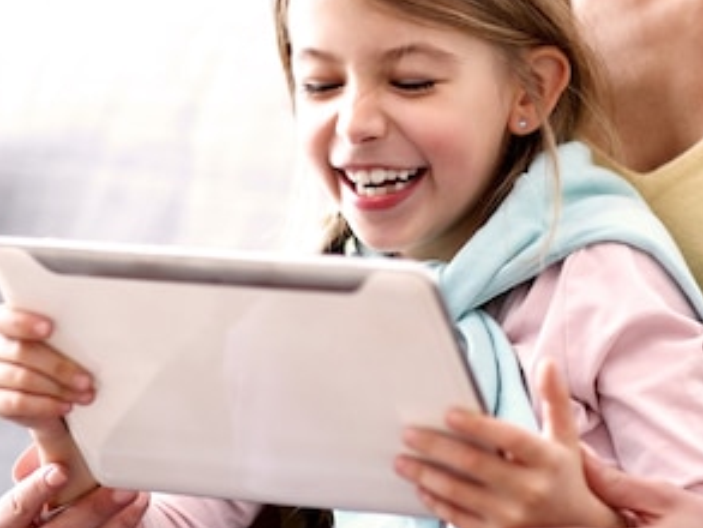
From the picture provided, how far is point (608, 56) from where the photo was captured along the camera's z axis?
5.35 ft

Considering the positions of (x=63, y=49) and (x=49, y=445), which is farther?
(x=63, y=49)

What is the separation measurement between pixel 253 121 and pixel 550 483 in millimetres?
1040

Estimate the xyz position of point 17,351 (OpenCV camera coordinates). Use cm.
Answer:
(-20, 5, 130)

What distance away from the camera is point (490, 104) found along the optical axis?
1429 mm

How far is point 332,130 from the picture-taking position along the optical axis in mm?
1419

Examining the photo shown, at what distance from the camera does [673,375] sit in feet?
4.30

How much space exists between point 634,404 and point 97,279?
0.33 m

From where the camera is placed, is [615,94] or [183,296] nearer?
[183,296]

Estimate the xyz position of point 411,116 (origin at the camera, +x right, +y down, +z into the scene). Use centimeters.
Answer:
(4, -10, 139)

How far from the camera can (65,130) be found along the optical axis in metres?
2.27

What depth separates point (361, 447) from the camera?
48.5 inches

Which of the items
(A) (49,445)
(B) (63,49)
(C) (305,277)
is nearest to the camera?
(C) (305,277)

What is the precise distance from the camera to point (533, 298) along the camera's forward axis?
141cm

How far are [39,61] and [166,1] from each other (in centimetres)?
15

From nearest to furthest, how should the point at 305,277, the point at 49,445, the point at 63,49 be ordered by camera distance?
the point at 305,277, the point at 49,445, the point at 63,49

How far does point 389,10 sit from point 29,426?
35 centimetres

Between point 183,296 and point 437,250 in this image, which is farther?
point 437,250

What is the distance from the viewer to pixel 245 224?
2104 millimetres

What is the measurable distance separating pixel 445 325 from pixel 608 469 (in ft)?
0.46

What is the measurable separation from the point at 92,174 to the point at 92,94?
0.10 metres

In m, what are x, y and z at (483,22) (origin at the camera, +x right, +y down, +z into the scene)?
(0.09, -0.16, 1.42)

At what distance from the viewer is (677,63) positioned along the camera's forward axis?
1.59m
